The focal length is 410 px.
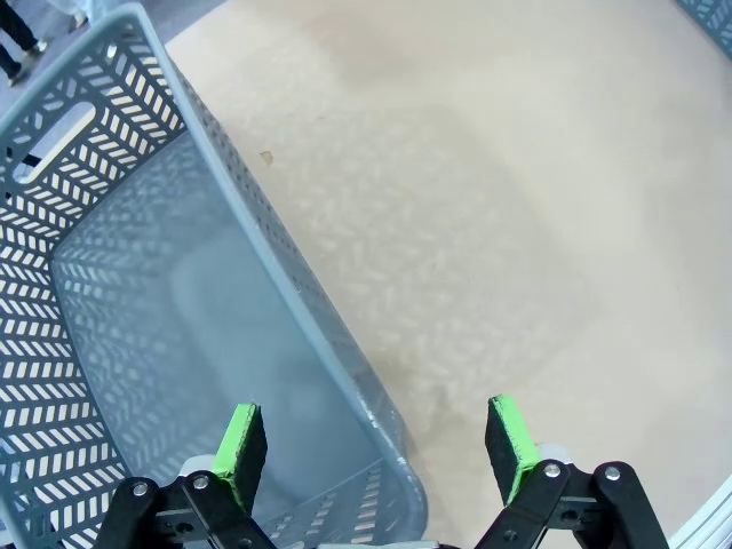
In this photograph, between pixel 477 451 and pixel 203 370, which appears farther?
pixel 203 370

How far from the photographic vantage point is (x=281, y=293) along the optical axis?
0.132m

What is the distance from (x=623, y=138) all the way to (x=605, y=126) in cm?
1.7

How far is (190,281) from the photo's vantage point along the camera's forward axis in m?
0.270

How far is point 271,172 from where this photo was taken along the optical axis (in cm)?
28.0

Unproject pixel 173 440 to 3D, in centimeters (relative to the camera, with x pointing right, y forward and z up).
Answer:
(-13.3, 25.4, -11.5)

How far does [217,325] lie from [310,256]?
0.077m

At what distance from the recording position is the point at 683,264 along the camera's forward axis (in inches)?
9.00

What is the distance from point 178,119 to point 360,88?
139 mm

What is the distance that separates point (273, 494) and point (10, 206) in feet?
0.943

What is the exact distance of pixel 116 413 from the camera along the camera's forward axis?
0.263 meters

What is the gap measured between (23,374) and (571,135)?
419mm

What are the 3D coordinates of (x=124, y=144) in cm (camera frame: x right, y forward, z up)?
(-18.0, 26.4, 9.9)

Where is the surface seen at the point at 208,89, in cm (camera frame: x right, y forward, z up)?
(-12.8, 30.3, 15.5)

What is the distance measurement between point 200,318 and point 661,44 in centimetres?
44.4

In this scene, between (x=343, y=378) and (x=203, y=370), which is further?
(x=203, y=370)

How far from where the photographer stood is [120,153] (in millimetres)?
270

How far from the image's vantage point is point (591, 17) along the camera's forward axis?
0.268 metres

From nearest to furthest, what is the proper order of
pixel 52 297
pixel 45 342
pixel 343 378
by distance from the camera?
pixel 343 378 < pixel 45 342 < pixel 52 297

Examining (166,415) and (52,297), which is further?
(52,297)

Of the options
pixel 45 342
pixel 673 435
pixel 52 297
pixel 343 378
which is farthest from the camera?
pixel 52 297

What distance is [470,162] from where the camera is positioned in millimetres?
261

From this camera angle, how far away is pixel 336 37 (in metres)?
0.294
